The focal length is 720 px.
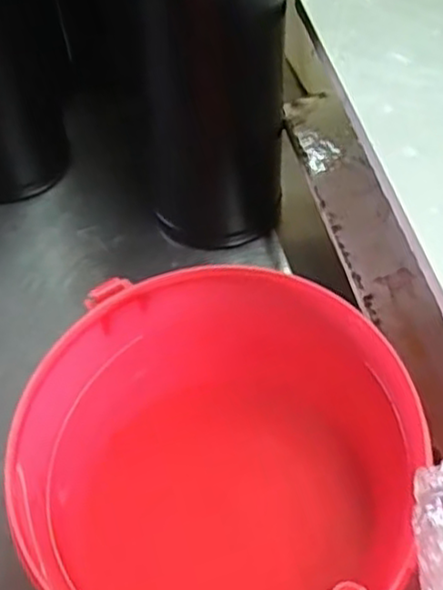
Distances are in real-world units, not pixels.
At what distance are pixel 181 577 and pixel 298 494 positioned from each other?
6.4 centimetres

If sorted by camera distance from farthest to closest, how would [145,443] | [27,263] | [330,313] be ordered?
1. [27,263]
2. [145,443]
3. [330,313]

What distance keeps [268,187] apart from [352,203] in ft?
0.254

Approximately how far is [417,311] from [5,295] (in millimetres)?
229

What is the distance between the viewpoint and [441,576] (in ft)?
0.615

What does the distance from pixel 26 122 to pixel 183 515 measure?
1.291 feet

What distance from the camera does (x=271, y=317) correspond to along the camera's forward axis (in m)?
0.302

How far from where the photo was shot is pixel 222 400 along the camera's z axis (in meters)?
0.320

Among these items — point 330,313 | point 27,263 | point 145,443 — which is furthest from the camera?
point 27,263

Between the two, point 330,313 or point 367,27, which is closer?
point 330,313

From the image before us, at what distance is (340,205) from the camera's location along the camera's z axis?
0.365 meters

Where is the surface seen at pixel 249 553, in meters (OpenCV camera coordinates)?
(0.013, 0.114, 0.321)

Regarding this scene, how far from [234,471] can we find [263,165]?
187mm

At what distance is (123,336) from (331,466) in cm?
10.6

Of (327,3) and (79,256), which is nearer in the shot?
(327,3)

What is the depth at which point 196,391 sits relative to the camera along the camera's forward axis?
32.0 centimetres

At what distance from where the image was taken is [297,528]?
0.317m

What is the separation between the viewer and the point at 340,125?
0.398 meters

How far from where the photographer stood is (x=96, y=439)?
12.21 inches

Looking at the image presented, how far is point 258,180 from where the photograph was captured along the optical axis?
428mm

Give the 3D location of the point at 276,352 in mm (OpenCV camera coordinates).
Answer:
(24, 25, 309)

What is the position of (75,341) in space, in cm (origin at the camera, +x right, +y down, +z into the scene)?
(-5.6, 1.8, 27.9)

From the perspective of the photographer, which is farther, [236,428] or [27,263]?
[27,263]
